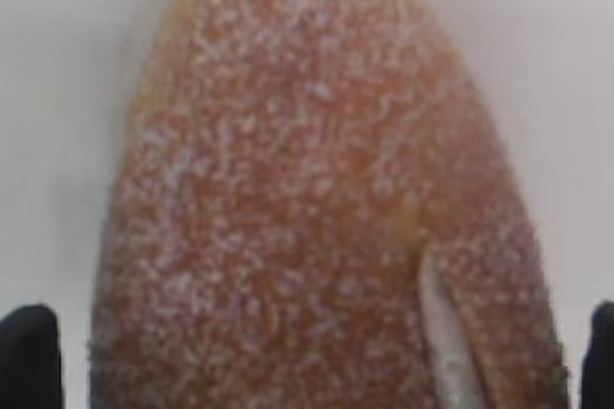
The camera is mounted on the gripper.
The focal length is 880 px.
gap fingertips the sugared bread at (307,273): 1.2 inches
